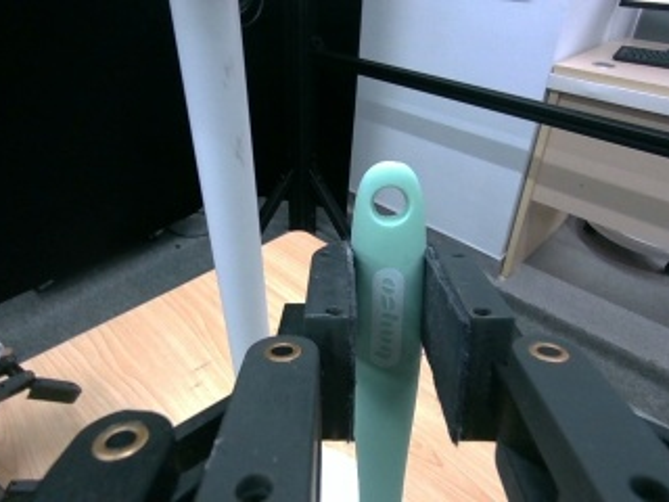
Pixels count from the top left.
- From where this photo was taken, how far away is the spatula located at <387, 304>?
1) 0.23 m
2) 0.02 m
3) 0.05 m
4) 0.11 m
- 4
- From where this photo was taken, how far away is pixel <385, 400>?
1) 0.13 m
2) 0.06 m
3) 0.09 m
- 1
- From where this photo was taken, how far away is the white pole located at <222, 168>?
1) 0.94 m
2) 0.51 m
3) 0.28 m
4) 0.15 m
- 4
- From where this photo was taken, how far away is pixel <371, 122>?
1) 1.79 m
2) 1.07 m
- 1
